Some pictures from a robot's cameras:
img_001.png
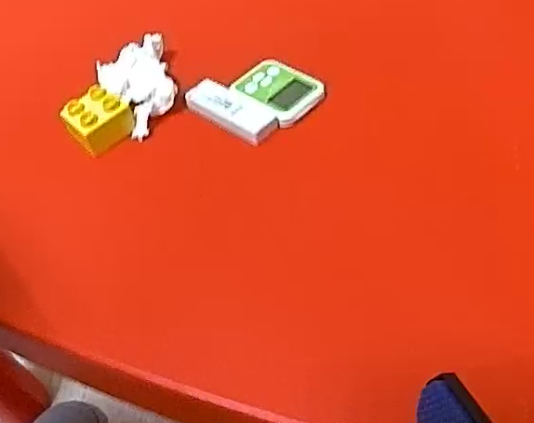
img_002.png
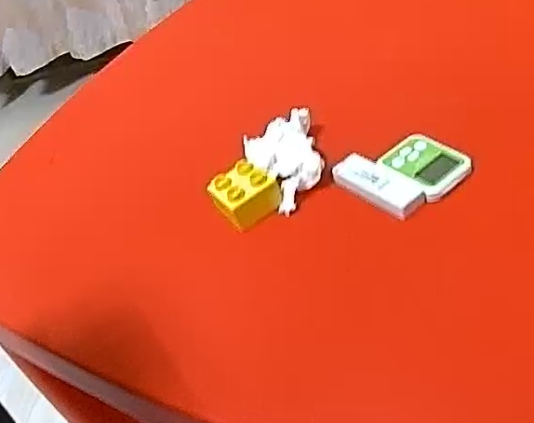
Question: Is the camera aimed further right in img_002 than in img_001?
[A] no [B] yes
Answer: A

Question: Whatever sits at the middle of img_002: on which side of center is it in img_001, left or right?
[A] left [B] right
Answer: A

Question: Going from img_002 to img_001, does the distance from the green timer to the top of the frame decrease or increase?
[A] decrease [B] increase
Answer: A

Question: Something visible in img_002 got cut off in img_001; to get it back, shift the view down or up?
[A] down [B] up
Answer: B

